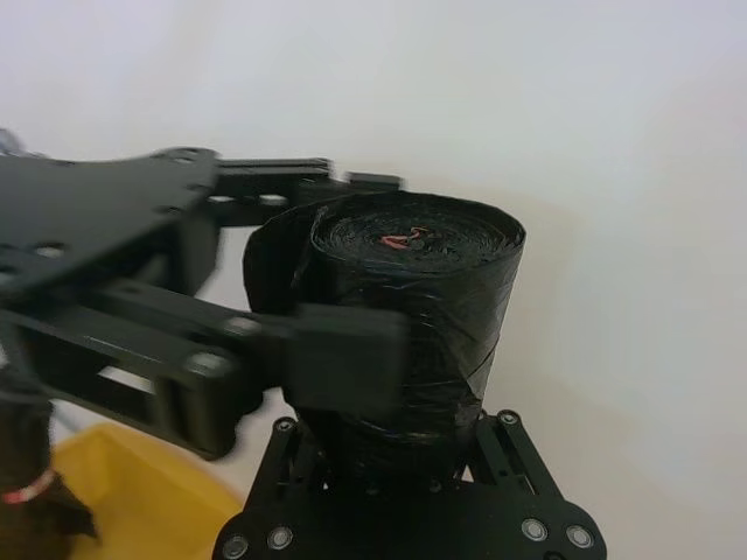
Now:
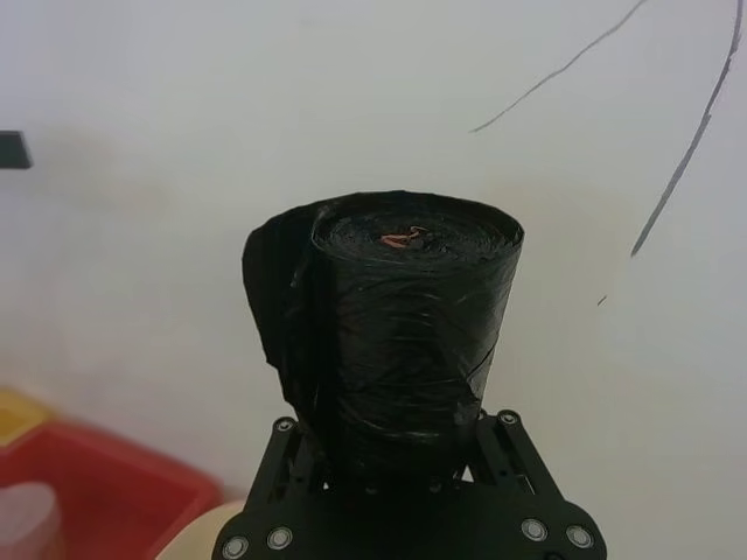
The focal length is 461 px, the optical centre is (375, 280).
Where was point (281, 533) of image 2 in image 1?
on the gripper
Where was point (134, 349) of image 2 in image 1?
hidden
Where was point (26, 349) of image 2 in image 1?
hidden
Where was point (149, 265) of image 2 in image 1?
hidden
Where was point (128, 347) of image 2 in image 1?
hidden
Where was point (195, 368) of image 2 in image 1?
hidden
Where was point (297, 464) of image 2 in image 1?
on the gripper
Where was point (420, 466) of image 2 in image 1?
on the gripper
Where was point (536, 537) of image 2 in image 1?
on the gripper
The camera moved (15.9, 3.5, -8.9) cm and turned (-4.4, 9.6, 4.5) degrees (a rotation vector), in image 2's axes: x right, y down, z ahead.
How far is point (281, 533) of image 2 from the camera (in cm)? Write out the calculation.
In image 1: it moves with the camera, so can't triangulate
Depth ≈ 9.8 cm
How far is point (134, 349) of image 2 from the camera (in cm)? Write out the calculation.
In image 1: hidden, so can't triangulate
Depth ≈ 34.5 cm
